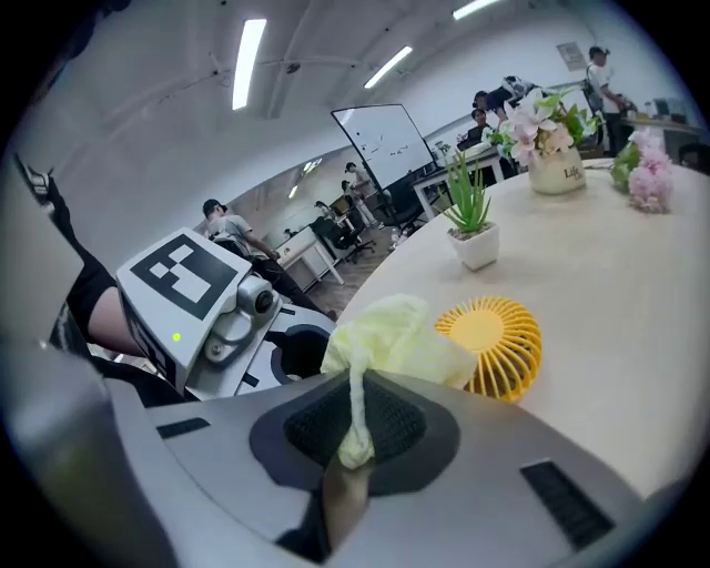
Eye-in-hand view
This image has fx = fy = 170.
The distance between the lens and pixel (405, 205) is 1.91 meters.
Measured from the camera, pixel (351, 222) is 3.67 meters away.
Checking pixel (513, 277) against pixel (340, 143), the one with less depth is pixel (513, 277).
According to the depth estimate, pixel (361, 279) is 2.43 meters from the camera.
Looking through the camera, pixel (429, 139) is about 3.08 meters away.
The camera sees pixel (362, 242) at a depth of 3.65 meters.
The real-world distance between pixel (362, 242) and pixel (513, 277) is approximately 3.65 meters.
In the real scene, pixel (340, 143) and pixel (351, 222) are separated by 2.25 meters, point to point.
